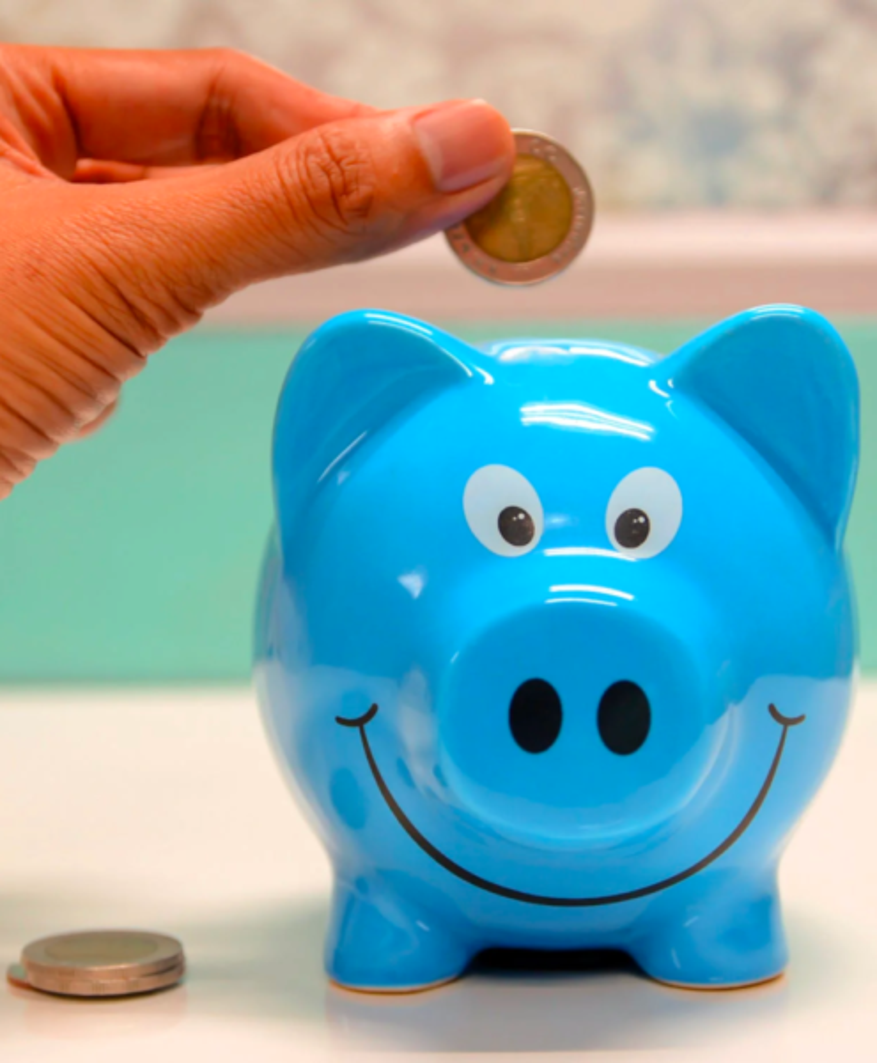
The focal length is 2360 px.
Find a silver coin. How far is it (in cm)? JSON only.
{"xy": [94, 984], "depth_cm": 37.2}
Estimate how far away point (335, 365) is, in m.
0.362
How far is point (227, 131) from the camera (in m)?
0.490
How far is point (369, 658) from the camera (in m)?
0.349
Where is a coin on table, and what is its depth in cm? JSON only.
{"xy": [101, 962], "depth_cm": 37.5}
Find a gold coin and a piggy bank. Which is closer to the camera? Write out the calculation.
Gold coin: pixel (528, 217), depth ≈ 39.7 cm
Piggy bank: pixel (560, 636), depth ≈ 33.5 cm
Depths: 33.5 < 39.7
Answer: piggy bank
